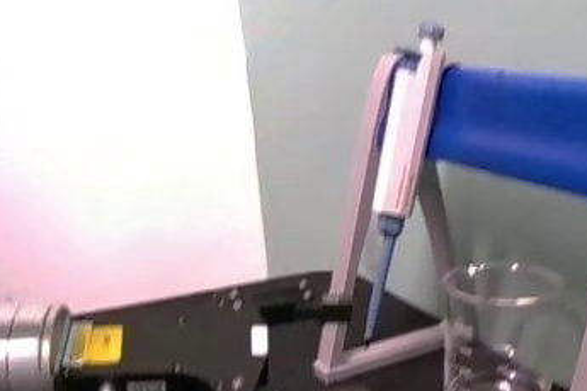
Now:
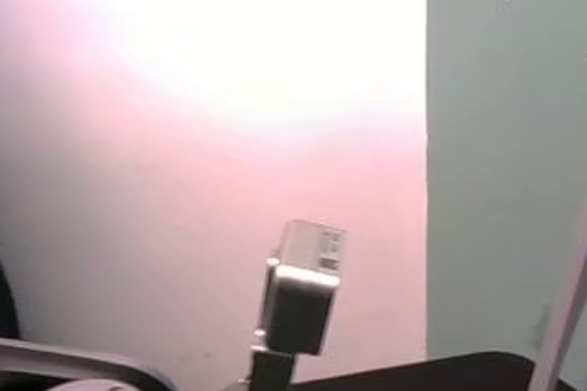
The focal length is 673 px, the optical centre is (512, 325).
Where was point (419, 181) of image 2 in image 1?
[240, 101]
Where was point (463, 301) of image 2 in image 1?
[296, 225]
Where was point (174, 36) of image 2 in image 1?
out of view
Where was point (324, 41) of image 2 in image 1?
out of view
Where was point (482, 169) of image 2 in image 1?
[298, 81]
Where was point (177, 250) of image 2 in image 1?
out of view
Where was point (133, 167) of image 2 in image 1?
out of view
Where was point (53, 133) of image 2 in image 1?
out of view
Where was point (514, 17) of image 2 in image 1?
out of view
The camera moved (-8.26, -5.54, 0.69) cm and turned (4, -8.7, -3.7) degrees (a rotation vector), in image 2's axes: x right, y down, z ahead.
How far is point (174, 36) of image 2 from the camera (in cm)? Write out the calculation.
In image 1: out of view, so can't triangulate
Depth by eye ~ 85.2 cm
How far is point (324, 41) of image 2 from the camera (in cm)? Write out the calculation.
In image 1: out of view, so can't triangulate
Depth by eye ~ 93.2 cm
